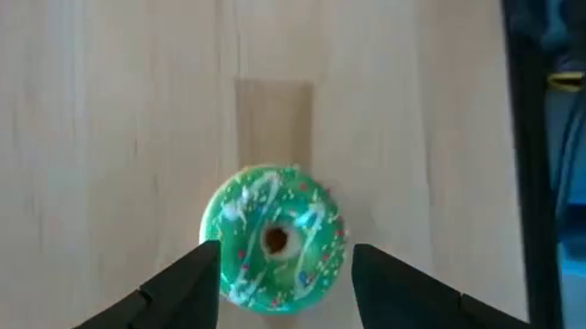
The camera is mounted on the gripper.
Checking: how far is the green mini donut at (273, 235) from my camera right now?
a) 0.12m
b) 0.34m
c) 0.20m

a)

